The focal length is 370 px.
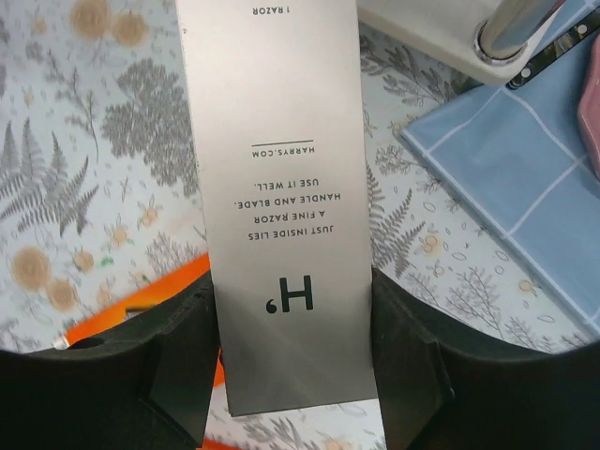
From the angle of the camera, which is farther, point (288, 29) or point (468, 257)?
point (468, 257)

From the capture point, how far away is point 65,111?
336 millimetres

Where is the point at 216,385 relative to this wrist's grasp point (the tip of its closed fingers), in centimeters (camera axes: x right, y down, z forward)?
(-7.1, 11.6, 16.7)

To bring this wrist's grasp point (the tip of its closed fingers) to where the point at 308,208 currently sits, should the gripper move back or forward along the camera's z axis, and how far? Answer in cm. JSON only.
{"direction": "back", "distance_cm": 2.9}

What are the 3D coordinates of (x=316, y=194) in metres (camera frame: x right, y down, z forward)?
(0.005, -0.011, 0.120)

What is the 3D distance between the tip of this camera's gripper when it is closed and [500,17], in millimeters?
177

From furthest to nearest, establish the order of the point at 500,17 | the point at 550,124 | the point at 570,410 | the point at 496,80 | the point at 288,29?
1. the point at 550,124
2. the point at 496,80
3. the point at 500,17
4. the point at 288,29
5. the point at 570,410

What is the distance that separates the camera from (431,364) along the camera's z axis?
73 mm

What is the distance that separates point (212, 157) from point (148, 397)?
0.239 feet

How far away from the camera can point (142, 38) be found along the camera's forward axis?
0.323 metres

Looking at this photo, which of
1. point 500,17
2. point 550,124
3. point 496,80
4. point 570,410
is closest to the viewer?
point 570,410

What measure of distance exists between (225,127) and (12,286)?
0.352m

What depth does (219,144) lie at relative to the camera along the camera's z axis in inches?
4.60

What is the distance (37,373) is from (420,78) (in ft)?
1.014

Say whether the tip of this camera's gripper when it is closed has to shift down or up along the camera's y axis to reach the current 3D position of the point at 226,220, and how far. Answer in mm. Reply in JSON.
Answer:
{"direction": "up", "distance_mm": 22}

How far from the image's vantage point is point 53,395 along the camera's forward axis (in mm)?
48

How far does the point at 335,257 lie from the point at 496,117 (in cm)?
22.2

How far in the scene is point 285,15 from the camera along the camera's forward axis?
0.113 m

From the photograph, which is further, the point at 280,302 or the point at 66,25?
the point at 66,25

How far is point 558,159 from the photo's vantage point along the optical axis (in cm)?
27.1

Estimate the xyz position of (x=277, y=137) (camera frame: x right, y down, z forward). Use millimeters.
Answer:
(-7, -29, 117)

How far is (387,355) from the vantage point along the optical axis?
10.9 centimetres

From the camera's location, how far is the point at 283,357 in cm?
12.6

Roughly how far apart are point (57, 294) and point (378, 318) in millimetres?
336

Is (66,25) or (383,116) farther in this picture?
(66,25)

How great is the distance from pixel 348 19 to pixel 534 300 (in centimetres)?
26.4

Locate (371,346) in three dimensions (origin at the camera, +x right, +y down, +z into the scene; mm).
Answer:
(25, 41, 128)
